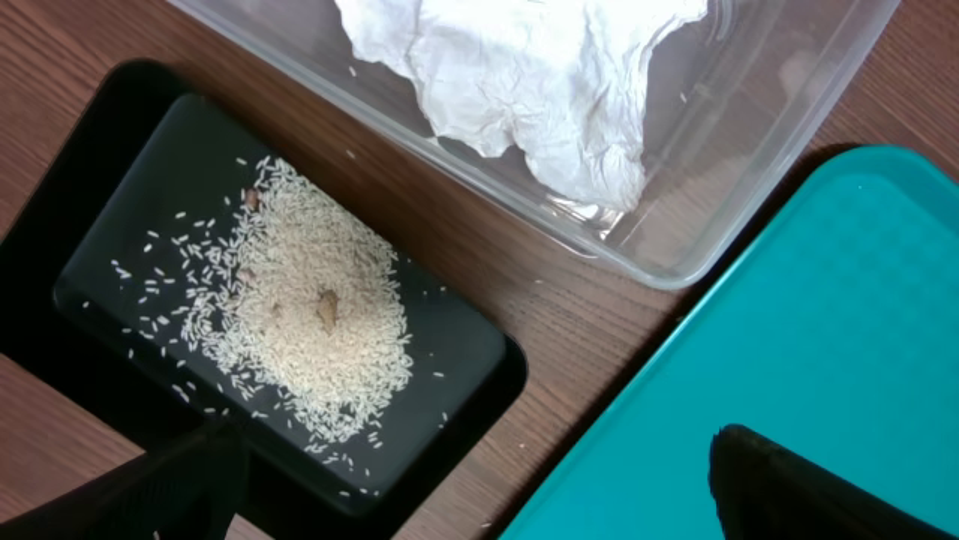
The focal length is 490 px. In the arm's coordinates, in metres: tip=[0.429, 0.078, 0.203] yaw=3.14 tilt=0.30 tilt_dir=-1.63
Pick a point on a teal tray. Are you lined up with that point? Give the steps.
Teal tray: pixel (811, 353)
Spot straight below the gripper: (475, 275)
Gap right in the image ≈ 0.215 m
Gap up in the image ≈ -0.049 m
Image right, in the arm's axes = (cos(yaw), sin(yaw)) = (cos(3.14), sin(3.14)) = (-1.000, 0.002)
Image up, in the arm's axes = (-sin(yaw), cos(yaw)) = (-0.002, -1.000)
Move = gap right · image right + gap up · image up = 0.215 · (-1.000, 0.002) + (-0.049) · (-0.002, -1.000) = (-0.215, 0.049) m
Target = tip + move = (0.429, 0.078) + (-0.215, 0.049) = (0.214, 0.127) m
Distance to move = √((-0.215)² + 0.049²) = 0.221 m
Lined up (within 0.02 m)? 0.221 ≥ 0.02, so no
